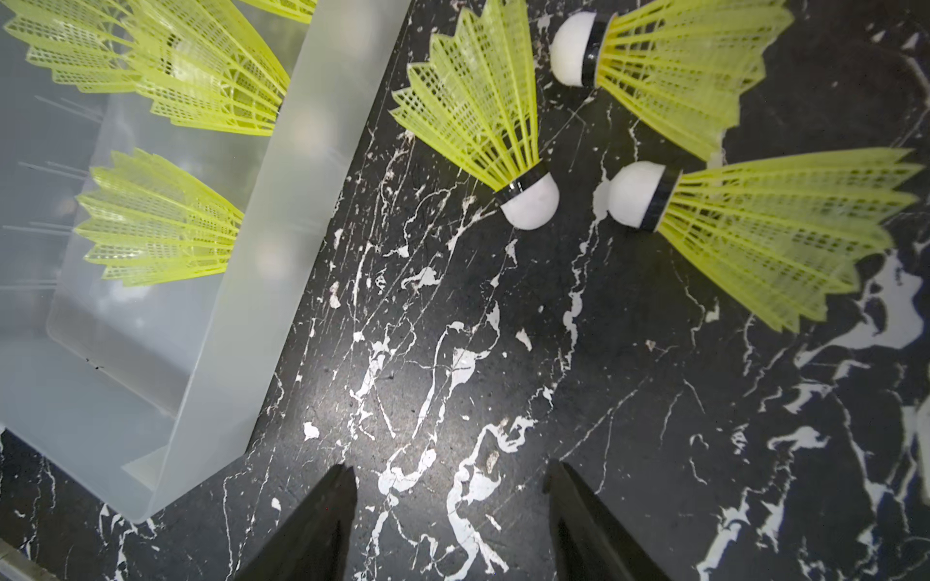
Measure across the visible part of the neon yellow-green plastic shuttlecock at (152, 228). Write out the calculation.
Physical size ~ 5.8 cm
Opposite edges: (134, 285), (174, 165)
Apparent size = sqrt((174 - 134)**2 + (285 - 165)**2) = 126 px
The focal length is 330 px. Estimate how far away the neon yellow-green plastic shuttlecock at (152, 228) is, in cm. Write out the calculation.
Distance = focal length * physical size / apparent size = 330 * 5.8 / 126 = 15.2 cm
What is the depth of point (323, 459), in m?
0.193
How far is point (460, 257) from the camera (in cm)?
17.2
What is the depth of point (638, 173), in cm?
13.6
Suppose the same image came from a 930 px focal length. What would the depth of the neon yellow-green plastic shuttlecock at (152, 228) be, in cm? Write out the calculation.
Distance = focal length * physical size / apparent size = 930 * 5.8 / 126 = 42.8 cm
